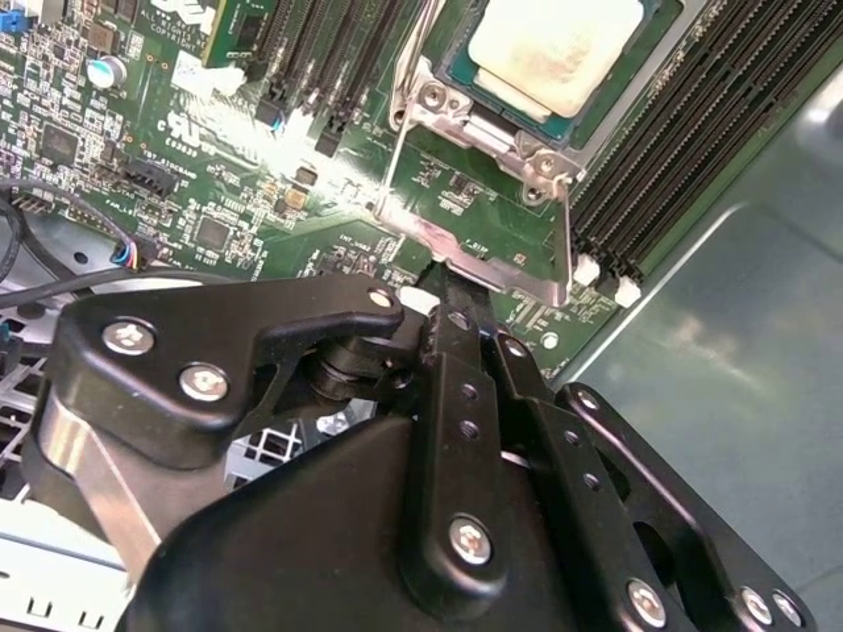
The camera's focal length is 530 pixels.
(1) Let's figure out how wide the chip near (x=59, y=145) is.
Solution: About 0.012 m.
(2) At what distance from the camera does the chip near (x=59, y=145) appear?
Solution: About 0.183 m.
